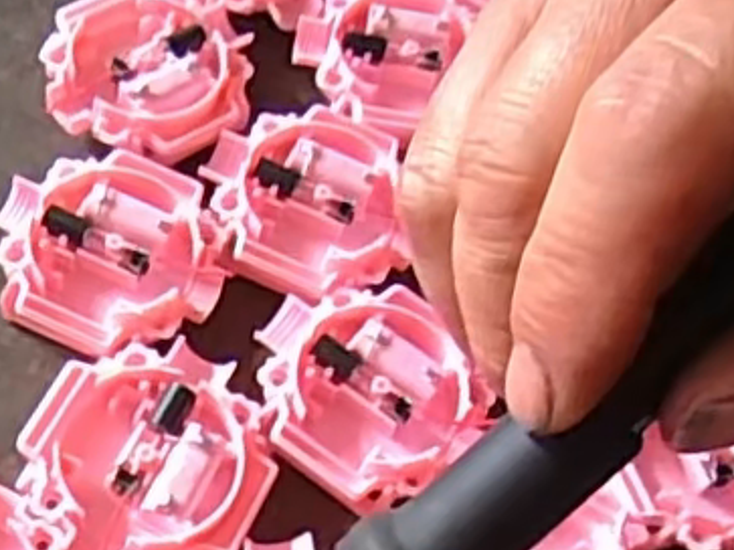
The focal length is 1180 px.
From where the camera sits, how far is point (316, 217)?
0.295 meters

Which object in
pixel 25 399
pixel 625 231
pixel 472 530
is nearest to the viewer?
pixel 625 231

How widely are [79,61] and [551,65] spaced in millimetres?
165

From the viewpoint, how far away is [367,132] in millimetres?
310

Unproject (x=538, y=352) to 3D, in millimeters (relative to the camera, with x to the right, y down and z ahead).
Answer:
(23, 11, 163)

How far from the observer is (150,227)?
278 mm

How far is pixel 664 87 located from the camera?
151 mm

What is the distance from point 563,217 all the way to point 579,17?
3.4 cm

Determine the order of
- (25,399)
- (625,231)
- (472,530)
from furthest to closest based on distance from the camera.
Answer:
(25,399) > (472,530) > (625,231)

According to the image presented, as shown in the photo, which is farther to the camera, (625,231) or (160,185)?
(160,185)

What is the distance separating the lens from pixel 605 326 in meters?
0.157

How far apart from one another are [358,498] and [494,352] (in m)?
0.090

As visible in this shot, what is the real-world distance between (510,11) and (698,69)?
4.8 cm

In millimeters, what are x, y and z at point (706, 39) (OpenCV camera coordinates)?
(41, -29, 154)

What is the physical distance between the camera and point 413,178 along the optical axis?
191 millimetres

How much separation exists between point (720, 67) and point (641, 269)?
0.026 m

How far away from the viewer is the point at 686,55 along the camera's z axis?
153mm

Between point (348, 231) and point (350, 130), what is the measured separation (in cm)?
2.9

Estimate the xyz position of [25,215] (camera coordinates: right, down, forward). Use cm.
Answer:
(-8.2, -1.4, 27.7)

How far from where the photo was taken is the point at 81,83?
11.84 inches

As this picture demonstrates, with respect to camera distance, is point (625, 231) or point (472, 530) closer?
point (625, 231)

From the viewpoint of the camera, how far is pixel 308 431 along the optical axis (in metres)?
0.267
